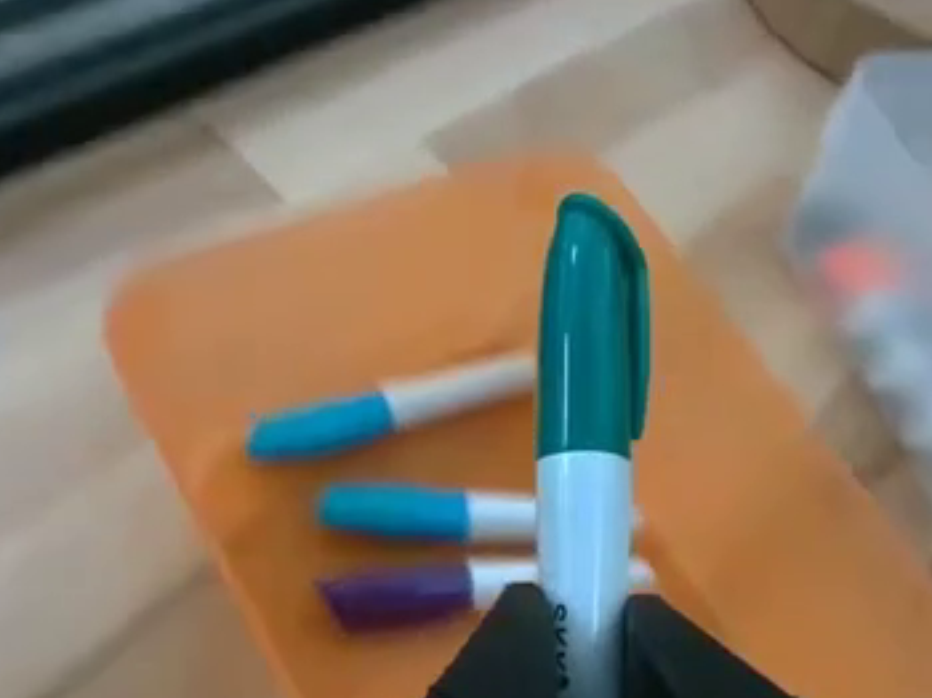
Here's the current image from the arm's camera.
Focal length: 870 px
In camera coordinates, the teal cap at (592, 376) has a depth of 10cm.
